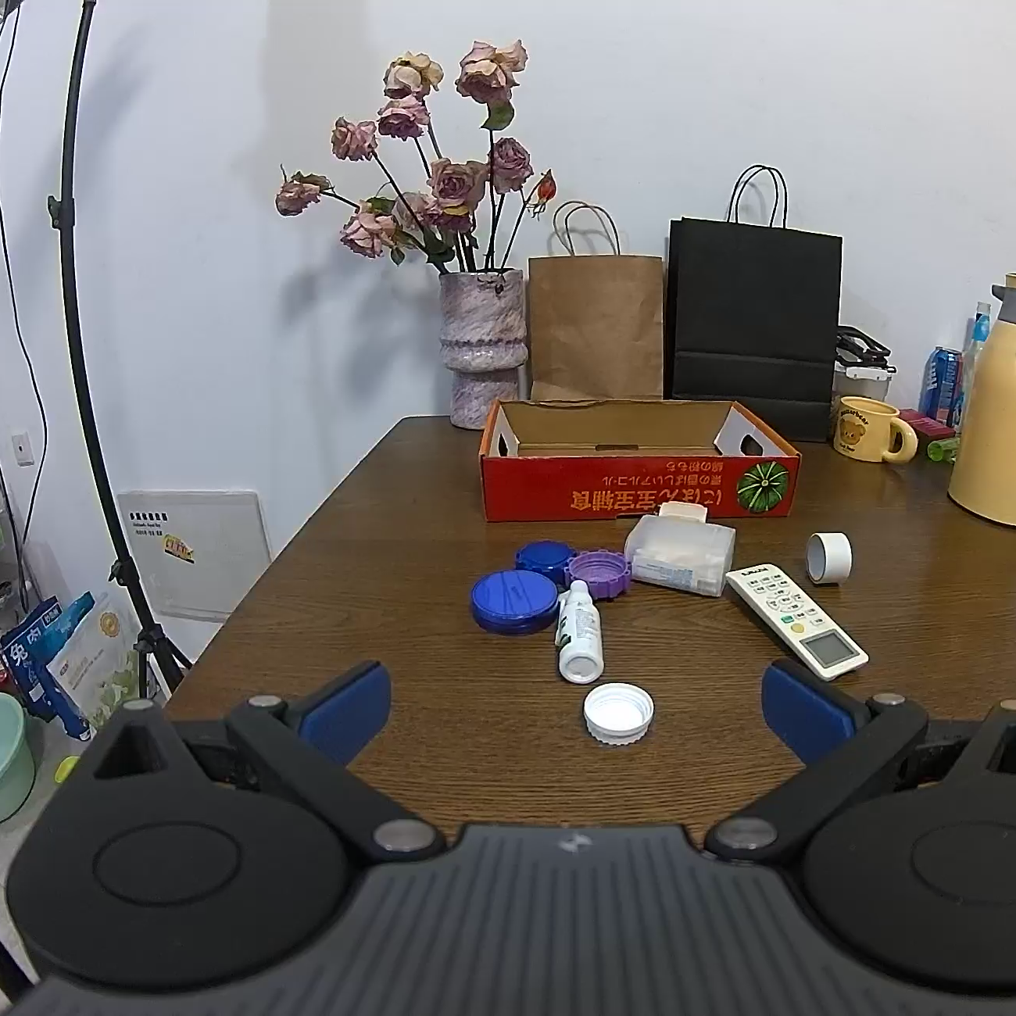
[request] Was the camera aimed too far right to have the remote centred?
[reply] No.
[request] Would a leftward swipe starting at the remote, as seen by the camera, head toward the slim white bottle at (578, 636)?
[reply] Yes.
